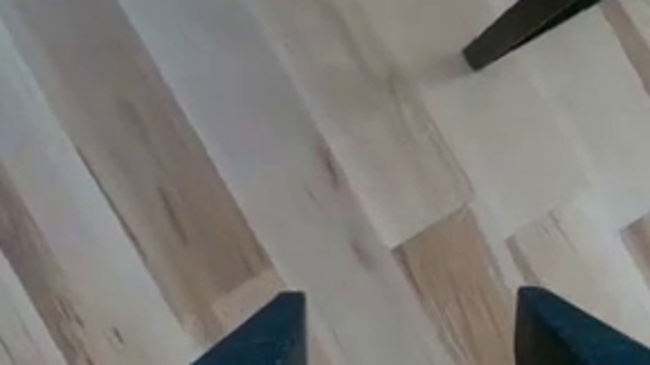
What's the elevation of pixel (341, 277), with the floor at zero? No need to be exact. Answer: 0cm
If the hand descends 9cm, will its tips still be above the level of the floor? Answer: yes
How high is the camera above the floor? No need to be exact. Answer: 30cm
